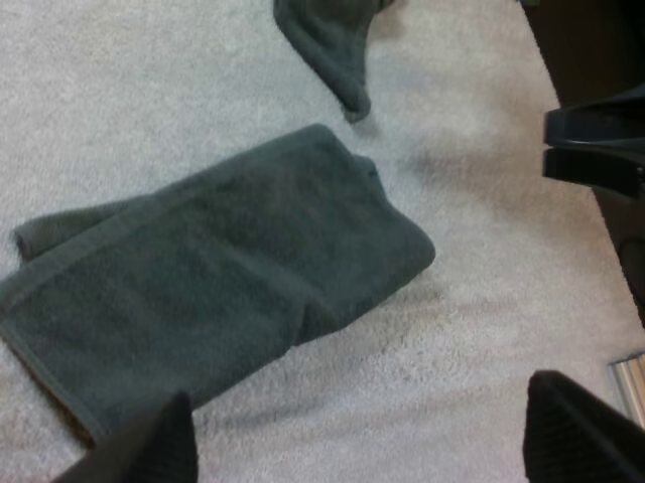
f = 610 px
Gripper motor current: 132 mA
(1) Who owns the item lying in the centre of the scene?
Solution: The photo does not show who owns it, so I cannot tell.
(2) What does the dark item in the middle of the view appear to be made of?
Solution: It appears to be made of a soft fabric.
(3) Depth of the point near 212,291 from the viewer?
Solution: 0.393 meters
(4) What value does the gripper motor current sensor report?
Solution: The gripper motor current sensor reports 132 mA.
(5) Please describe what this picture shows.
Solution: The picture shows a dark grey-green cloth lying partly folded on a pale, textured surface, with part of another dark cloth above it and dark gripper parts at the edges.
